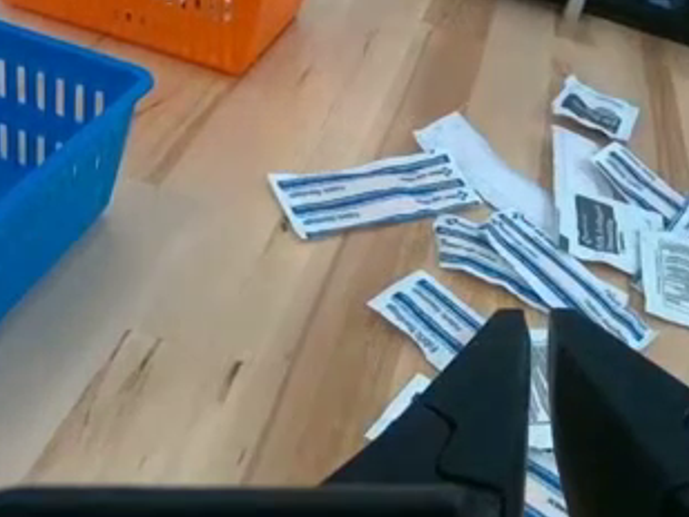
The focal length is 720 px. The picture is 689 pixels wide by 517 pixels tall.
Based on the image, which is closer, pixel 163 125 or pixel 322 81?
pixel 163 125

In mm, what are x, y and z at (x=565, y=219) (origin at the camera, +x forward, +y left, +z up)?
(325, -103, 18)

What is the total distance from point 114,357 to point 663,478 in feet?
0.69

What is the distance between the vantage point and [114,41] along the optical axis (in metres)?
0.38

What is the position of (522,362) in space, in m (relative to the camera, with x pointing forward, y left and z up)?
(0.084, -0.021, -0.012)

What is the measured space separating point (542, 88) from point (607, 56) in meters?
0.09

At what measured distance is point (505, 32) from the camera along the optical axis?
1.548ft

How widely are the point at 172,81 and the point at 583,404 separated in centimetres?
32.1

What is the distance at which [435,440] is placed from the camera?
0.218ft

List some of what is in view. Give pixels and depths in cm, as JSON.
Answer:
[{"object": "wooden table", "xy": [224, 337], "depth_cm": 25.7}]

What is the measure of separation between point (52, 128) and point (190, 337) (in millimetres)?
96

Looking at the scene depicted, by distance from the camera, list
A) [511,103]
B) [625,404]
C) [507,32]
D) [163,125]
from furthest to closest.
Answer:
[507,32] > [511,103] > [163,125] > [625,404]

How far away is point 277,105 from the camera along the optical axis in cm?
36.4

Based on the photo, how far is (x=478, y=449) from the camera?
0.210 ft

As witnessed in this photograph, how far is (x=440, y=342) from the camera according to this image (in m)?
0.27

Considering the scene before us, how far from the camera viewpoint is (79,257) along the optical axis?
0.27m

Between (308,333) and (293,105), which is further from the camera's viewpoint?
(293,105)

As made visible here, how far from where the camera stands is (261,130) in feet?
1.14
